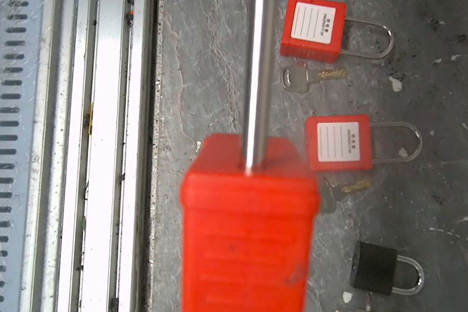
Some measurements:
* **the small black padlock longest dimension:** 6 centimeters
* **distance from camera to the key at (297, 76):** 28 centimeters
* **grip width for the small black padlock:** 3 centimeters
* **the small black padlock z-depth:** 25 centimeters
